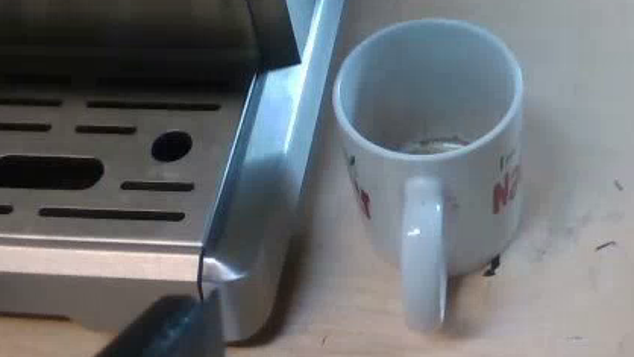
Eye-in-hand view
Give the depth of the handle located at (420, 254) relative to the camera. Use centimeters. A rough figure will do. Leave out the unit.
37
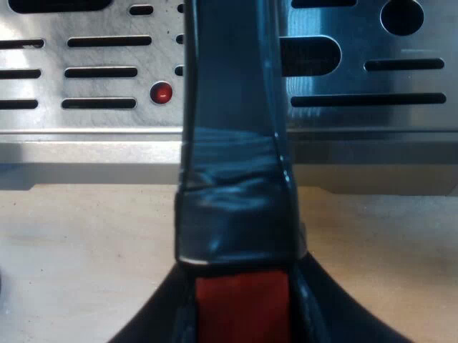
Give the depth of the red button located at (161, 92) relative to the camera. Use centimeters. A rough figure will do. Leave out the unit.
21
